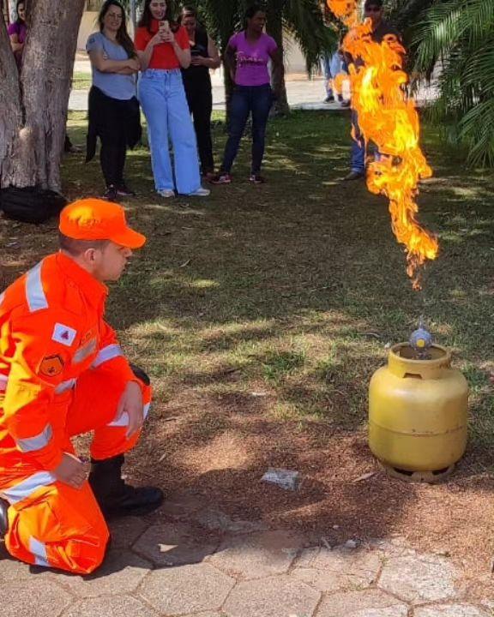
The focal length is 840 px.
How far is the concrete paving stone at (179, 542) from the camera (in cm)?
314.5
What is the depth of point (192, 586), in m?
2.877
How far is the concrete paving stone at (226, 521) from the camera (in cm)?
328.7
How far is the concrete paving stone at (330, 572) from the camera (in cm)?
297.9
